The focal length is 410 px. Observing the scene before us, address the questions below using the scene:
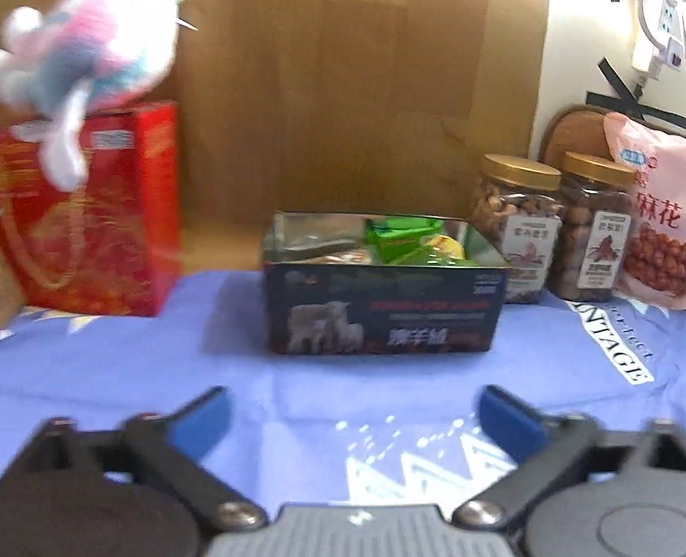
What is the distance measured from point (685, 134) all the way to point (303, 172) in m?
0.58

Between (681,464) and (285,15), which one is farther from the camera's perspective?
(285,15)

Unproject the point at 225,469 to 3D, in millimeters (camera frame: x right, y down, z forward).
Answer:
(-74, 116, 226)

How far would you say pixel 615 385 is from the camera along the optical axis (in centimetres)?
30.0

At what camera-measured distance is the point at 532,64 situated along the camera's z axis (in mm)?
391

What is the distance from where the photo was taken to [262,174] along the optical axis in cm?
43.9

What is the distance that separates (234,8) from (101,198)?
0.751 ft

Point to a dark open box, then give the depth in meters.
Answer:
(382, 311), 0.319 meters

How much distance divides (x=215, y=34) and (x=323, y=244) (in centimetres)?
25.3

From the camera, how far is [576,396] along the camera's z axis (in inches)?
11.37

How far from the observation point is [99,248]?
1.070 ft

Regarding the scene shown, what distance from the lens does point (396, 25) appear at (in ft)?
1.19

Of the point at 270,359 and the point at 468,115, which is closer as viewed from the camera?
the point at 270,359

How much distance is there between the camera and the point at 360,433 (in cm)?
26.1

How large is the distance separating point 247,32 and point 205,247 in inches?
9.68

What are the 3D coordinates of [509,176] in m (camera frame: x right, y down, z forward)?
(0.167, -0.104, 0.382)

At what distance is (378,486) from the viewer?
0.23m

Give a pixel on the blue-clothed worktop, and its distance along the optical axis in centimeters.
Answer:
[588, 390], 29.5 centimeters

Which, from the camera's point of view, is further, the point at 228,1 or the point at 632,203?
the point at 632,203
